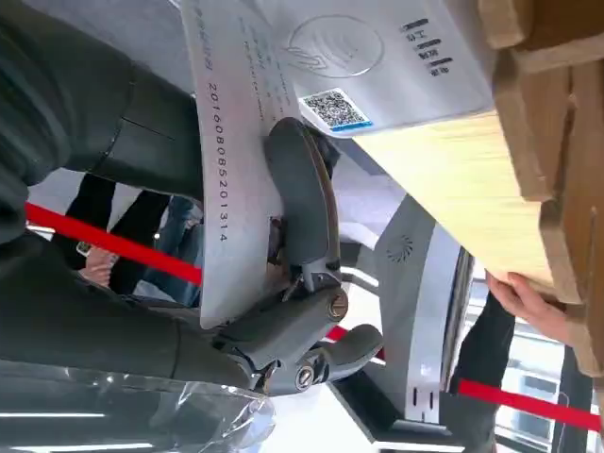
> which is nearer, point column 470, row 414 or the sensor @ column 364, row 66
the sensor @ column 364, row 66
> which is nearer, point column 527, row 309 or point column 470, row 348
point column 527, row 309
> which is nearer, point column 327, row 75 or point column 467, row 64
point column 467, row 64
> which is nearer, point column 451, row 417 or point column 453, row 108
point column 453, row 108
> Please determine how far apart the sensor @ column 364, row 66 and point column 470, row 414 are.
177 centimeters
